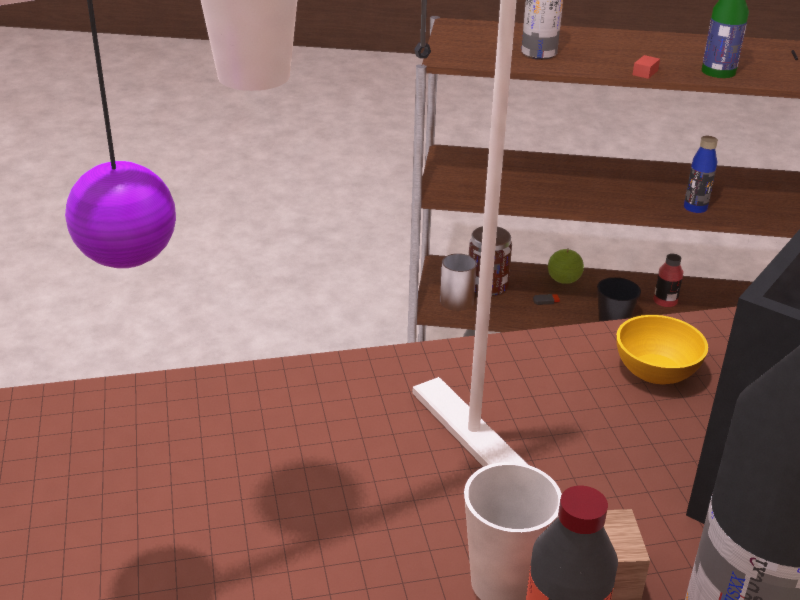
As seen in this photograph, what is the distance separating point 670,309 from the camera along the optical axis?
7.190 ft

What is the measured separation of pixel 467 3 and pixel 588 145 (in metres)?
0.885

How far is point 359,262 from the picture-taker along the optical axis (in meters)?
2.851

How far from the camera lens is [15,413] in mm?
972

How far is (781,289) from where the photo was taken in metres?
0.808

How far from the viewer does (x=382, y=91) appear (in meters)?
3.826

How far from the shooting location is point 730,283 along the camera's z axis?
2280mm

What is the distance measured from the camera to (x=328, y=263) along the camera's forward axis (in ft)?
9.327

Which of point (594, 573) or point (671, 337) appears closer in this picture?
point (594, 573)

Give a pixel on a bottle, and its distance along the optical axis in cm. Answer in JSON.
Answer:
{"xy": [574, 551], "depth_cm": 66.6}

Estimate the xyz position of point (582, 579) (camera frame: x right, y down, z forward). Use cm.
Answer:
(11.6, 17.8, 66.9)

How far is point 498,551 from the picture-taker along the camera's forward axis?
2.475 ft

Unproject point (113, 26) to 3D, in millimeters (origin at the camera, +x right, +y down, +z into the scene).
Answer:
(-1154, -1102, 4235)

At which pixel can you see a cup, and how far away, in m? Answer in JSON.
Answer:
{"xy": [512, 508], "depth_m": 0.811}

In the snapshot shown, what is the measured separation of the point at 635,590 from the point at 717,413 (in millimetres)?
150

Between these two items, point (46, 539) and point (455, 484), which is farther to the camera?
point (455, 484)

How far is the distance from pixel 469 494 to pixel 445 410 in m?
0.200

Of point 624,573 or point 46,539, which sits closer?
point 624,573

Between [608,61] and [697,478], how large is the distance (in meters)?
1.176
